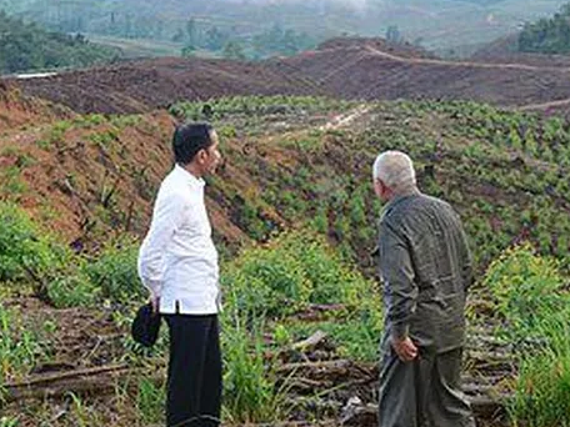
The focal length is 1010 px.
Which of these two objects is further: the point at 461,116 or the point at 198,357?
the point at 461,116

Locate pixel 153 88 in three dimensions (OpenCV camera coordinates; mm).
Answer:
(-5954, -5672, 45539)

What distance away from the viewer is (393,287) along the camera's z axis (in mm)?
4077

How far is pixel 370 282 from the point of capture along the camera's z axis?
1200 cm

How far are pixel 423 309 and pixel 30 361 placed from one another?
262 cm

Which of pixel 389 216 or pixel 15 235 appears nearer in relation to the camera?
pixel 389 216

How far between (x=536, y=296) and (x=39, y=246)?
15.3 feet

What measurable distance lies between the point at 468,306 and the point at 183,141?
444 cm

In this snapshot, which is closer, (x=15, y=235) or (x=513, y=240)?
(x=15, y=235)

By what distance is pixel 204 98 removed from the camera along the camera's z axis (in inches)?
1822

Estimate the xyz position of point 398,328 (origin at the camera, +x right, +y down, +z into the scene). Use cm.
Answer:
(45, 46, 407)

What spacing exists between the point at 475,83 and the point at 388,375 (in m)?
56.5

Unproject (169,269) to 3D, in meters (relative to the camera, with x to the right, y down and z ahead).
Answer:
(-0.49, 0.23, 4.25)

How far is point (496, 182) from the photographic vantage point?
81.7 feet

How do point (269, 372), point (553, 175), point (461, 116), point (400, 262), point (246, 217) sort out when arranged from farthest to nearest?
1. point (461, 116)
2. point (553, 175)
3. point (246, 217)
4. point (269, 372)
5. point (400, 262)

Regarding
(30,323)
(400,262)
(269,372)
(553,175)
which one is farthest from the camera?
(553,175)

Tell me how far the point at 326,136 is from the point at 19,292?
18783 millimetres

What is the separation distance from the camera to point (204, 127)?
422 centimetres

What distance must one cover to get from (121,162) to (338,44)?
178ft

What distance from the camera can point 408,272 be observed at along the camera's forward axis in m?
4.08

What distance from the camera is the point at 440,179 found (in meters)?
24.6

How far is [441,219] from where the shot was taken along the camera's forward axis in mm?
4230

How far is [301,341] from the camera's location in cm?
628
